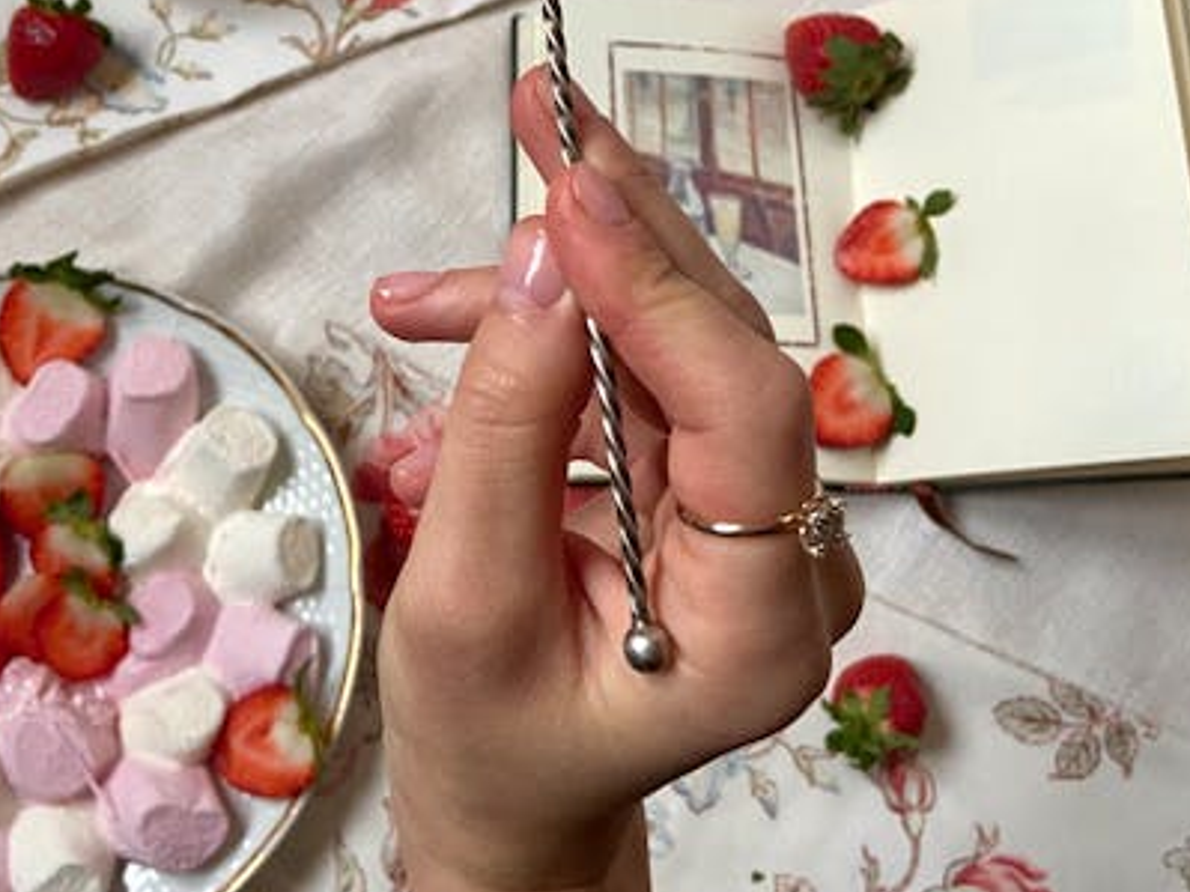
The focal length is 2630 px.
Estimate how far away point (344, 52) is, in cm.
63.9
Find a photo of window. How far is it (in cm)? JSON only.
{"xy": [726, 162], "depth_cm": 62.1}
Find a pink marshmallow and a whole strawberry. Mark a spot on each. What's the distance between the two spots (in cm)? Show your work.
Pink marshmallow: at (49, 732), depth ≈ 55.0 cm
Whole strawberry: at (845, 67), depth ≈ 62.0 cm
Gap across the image ≈ 22.7 cm
Depth gap = 62.0 - 55.0 = 7.0 cm
Distance = sqrt(gap across the image^2 + depth gap^2) = sqrt(22.7^2 + 7.0^2) = 23.8 cm
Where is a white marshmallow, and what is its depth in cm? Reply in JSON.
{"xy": [58, 863], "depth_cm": 53.9}
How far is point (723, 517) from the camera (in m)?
0.41
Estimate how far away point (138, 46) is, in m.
0.64
